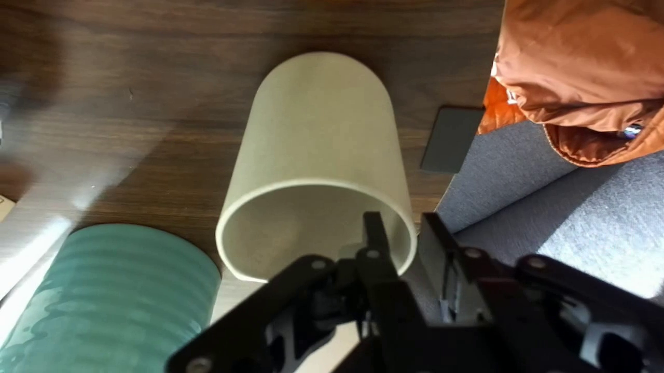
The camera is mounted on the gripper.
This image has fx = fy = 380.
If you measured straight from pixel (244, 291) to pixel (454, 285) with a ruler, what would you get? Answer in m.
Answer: 0.287 m
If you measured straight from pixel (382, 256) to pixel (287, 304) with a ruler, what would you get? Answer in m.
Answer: 0.039 m
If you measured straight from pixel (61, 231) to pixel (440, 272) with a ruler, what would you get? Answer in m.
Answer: 0.313 m
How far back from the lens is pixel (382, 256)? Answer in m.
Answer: 0.126 m
